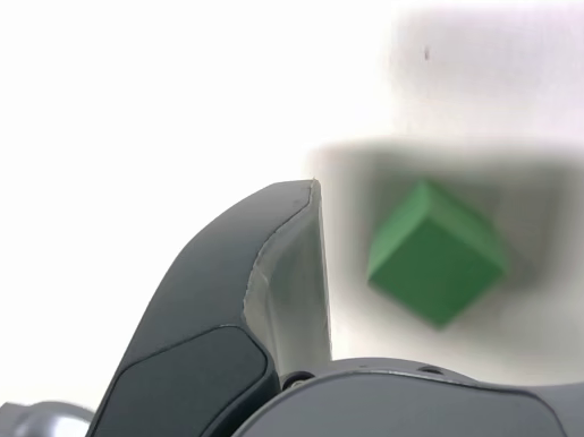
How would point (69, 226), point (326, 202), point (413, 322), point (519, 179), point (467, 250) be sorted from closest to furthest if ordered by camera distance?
point (467, 250) < point (519, 179) < point (326, 202) < point (413, 322) < point (69, 226)

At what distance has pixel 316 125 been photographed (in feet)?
0.65

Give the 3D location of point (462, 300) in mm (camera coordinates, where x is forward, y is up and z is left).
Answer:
(175, -33, -69)

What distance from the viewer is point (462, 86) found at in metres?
0.18

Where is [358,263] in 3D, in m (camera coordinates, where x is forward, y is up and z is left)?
(0.225, -0.023, -0.034)

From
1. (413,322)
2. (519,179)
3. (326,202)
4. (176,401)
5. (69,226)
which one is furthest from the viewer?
(69,226)

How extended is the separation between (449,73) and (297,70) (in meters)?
0.06

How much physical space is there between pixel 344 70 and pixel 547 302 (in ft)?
0.49

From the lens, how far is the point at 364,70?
18.2cm

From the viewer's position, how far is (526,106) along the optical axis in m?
0.17

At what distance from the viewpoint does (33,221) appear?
265 millimetres

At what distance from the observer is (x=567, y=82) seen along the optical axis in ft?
0.54

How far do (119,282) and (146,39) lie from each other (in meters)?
0.14

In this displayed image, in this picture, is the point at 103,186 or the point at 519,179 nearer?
the point at 519,179

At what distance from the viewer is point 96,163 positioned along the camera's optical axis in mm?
235

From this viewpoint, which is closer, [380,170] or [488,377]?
[380,170]

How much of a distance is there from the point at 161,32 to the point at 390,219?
0.13 m

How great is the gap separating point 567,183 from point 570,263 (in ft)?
0.13

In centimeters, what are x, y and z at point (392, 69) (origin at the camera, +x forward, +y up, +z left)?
(17.9, 6.1, -4.1)

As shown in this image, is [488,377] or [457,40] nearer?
[457,40]

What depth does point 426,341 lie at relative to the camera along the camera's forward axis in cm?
23.8

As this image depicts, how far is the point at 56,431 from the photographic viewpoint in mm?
330

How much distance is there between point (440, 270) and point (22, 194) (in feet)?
0.76
